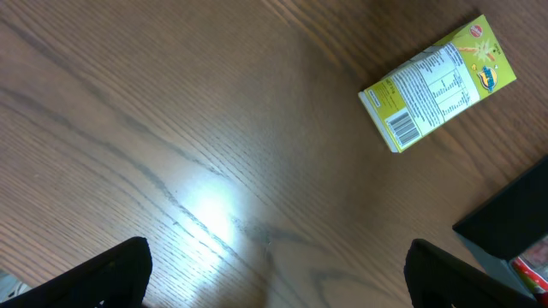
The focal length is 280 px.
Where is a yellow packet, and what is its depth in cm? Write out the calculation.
Location: (459, 71)
Endpoints: (375, 124), (499, 45)
Span in pixels = sqrt((499 - 375)^2 + (124 - 45)^2) = 147 px
Real span: about 15.1 cm
Depth = focal length * real span / span in pixels = 280 * 15.1 / 147 = 28.8 cm
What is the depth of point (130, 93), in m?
0.321
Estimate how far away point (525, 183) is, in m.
0.322
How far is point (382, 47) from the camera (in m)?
0.316
